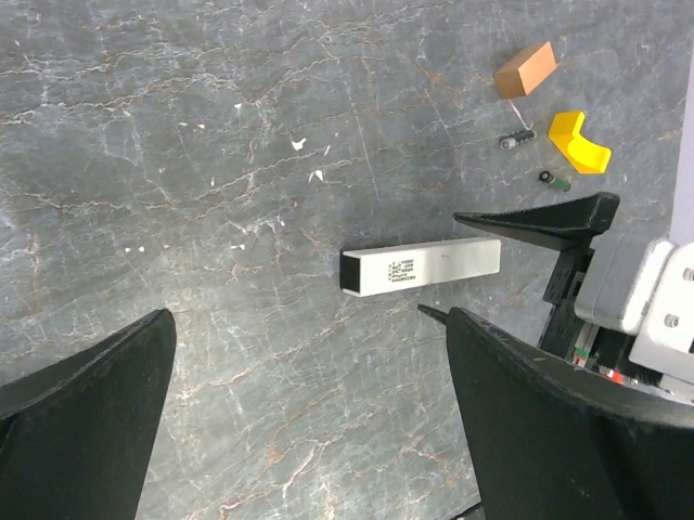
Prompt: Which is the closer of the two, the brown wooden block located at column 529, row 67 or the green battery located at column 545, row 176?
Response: the brown wooden block

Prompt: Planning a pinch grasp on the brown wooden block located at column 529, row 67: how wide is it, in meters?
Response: approximately 0.031 meters

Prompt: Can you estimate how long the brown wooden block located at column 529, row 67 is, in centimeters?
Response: approximately 5.7 centimeters

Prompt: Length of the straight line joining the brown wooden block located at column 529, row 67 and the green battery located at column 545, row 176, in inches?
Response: approximately 4.5 inches

